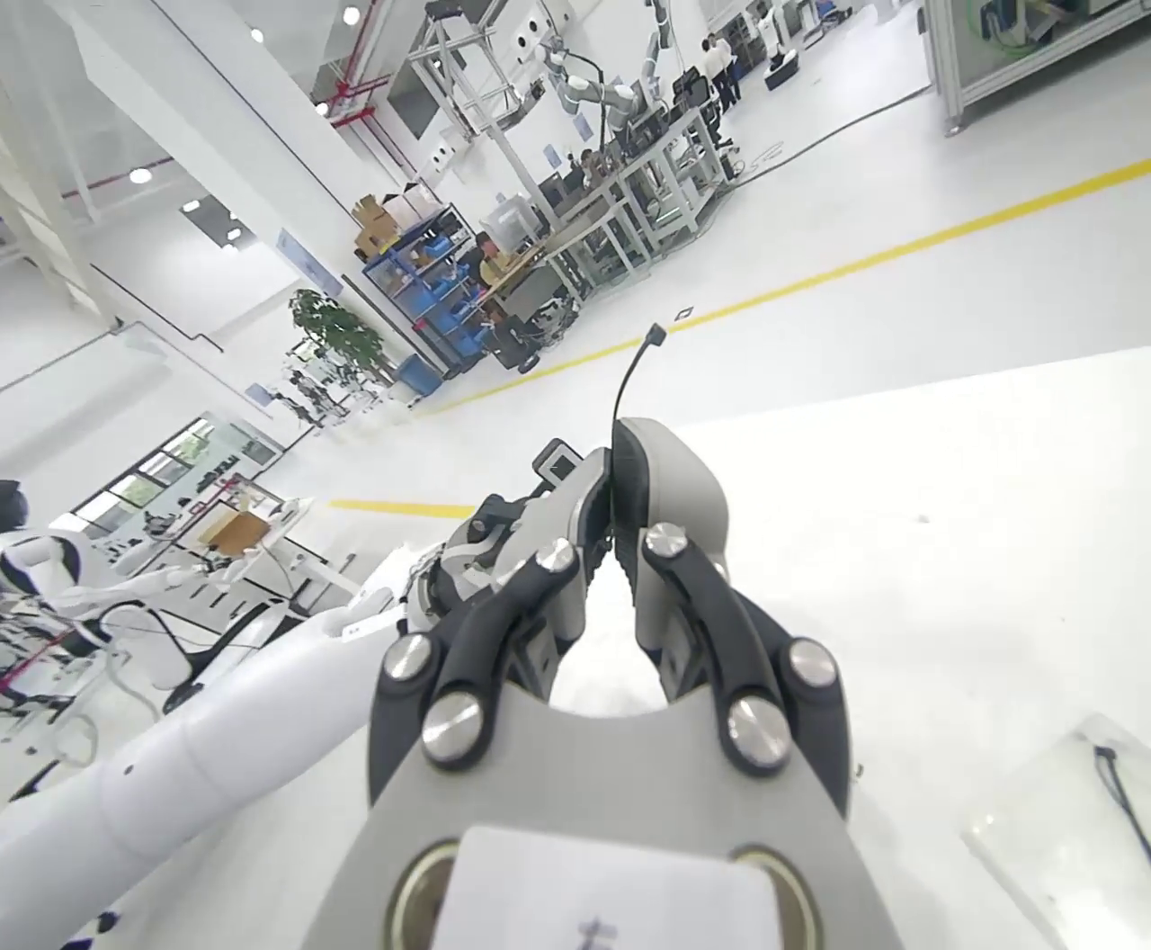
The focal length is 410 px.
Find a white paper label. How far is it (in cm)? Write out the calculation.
Position in the image: (521, 889)
Edges: (449, 888), (772, 888)
Size in pixels = 772 - 449 = 323 px
True size ~ 3.7 cm
Distance from the camera = focal length * true size / size in pixels = 410 * 3.7 / 323 = 4.7 cm
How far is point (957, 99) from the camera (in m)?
2.15
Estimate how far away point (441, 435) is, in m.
3.92
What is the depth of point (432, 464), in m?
3.49
